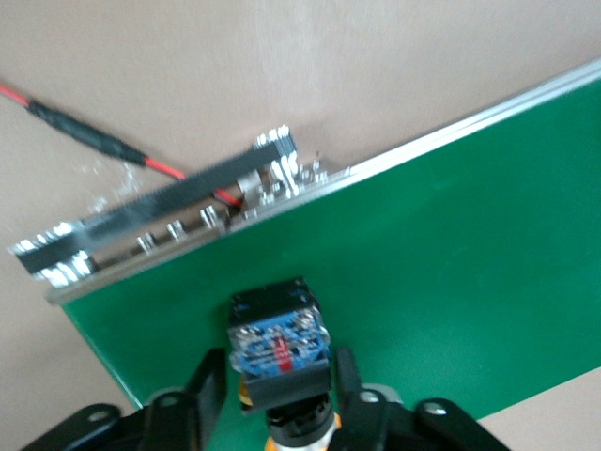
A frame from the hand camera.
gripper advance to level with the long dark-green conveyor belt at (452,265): 0.5 cm
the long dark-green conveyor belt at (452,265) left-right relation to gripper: right
